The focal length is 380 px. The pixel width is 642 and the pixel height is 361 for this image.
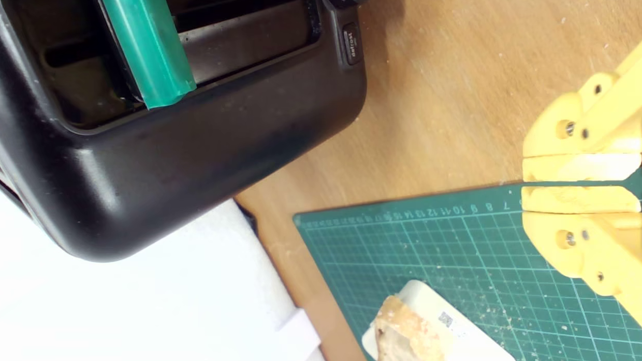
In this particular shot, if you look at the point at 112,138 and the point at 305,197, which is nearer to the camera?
the point at 112,138

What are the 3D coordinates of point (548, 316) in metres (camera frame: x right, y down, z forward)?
(0.205, 0.123, 0.354)

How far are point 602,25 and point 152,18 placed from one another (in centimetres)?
25.3

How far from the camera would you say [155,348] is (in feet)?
1.771

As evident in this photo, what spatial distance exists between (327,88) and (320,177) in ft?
0.669

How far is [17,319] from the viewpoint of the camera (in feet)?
1.475

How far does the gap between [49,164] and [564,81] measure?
0.304 meters

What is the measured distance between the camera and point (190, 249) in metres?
0.589

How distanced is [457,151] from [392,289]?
0.218 metres

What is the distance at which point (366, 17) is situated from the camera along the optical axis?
343 millimetres

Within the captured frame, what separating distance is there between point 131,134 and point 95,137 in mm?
16

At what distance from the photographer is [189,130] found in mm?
209

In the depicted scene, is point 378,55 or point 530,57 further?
point 378,55

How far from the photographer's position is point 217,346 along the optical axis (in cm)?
59.5

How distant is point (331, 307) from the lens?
61.4cm

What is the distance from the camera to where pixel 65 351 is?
18.66 inches

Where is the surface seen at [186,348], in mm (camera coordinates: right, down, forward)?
(-199, 249, 565)

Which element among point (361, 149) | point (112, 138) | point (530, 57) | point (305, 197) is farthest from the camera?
point (305, 197)

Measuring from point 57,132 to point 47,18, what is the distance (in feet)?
0.152

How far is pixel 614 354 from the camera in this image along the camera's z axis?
326 mm

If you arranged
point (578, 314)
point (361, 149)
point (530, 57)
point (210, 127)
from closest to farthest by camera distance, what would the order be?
1. point (210, 127)
2. point (530, 57)
3. point (578, 314)
4. point (361, 149)

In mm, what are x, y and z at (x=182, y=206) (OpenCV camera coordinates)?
(-80, 15, 221)

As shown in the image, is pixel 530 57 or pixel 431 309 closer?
pixel 530 57
